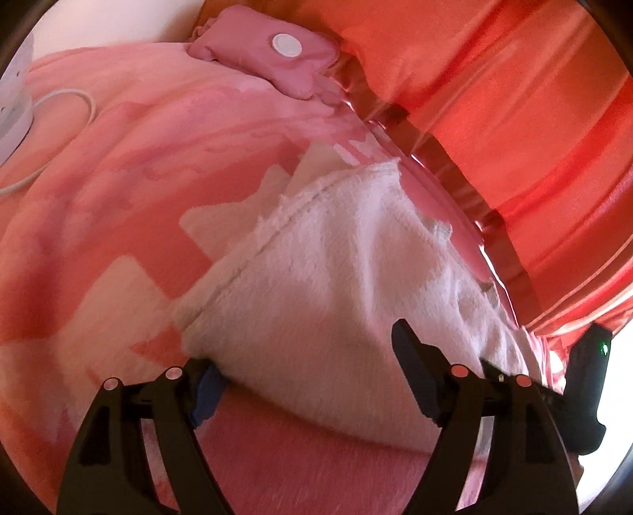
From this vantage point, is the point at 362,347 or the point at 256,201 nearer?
the point at 362,347

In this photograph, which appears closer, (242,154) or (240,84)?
(242,154)

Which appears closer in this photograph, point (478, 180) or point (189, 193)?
point (189, 193)

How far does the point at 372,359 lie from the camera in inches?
4.70

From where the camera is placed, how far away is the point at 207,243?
12.9 cm

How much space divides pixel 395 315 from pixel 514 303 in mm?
545

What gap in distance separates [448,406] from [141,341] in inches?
4.85

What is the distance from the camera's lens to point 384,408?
0.109 meters

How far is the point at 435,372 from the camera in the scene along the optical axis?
0.074 m

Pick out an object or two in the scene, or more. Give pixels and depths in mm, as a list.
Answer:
- sweater (336,285): 132 mm

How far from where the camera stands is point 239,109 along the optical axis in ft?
0.727

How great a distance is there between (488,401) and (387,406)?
0.066 metres

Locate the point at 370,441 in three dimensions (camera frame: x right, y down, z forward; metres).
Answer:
(0.031, 0.103, 0.107)

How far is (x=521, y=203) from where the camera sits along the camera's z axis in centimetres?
41.1

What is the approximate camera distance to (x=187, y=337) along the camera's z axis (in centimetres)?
8.9

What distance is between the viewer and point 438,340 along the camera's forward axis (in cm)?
15.5

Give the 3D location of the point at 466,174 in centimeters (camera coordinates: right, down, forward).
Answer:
(32.3, -17.9, 42.6)

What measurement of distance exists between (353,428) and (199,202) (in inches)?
6.26
